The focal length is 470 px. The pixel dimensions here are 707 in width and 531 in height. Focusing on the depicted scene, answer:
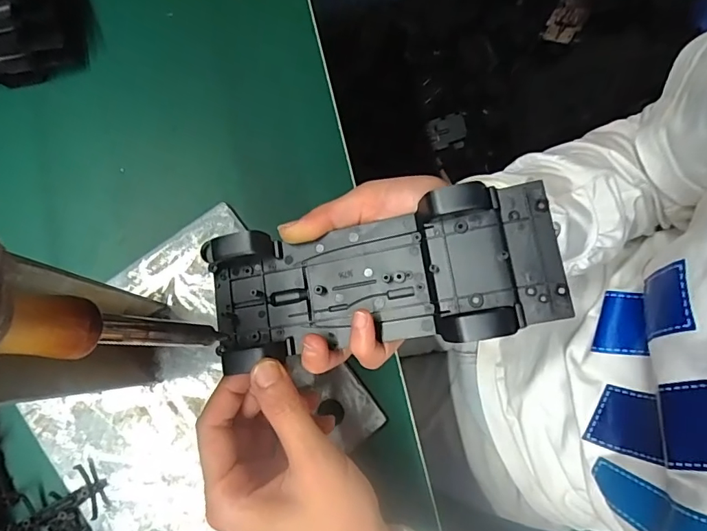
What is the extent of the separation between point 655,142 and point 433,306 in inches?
7.48

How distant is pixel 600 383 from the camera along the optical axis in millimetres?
357

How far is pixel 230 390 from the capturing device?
0.254m

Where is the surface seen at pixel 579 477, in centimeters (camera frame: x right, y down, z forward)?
(18.9, 17.8, 40.6)

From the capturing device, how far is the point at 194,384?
315mm

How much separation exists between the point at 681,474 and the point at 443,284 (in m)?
0.160

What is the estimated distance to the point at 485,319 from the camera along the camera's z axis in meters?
0.235

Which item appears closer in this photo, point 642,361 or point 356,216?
point 356,216

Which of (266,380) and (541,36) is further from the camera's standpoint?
(541,36)

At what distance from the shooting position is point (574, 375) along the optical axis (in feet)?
1.207

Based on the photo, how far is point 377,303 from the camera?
26.2 centimetres

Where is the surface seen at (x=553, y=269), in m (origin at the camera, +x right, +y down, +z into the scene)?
(0.099, 0.002, 0.240)

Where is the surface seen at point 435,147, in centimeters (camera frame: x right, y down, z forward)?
(17.8, -25.7, 103.1)

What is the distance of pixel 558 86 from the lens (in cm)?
89.8

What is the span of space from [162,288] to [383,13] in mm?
967

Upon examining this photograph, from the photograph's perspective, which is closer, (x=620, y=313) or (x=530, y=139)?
(x=620, y=313)

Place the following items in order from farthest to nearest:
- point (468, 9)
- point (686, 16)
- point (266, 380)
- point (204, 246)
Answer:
point (468, 9) > point (686, 16) > point (204, 246) > point (266, 380)

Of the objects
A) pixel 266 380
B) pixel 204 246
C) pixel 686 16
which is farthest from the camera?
pixel 686 16

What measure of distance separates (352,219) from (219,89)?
1.319 feet

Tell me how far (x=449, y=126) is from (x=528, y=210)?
0.829m

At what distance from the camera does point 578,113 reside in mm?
867

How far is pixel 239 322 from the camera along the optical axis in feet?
0.907

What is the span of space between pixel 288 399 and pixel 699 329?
0.689 ft
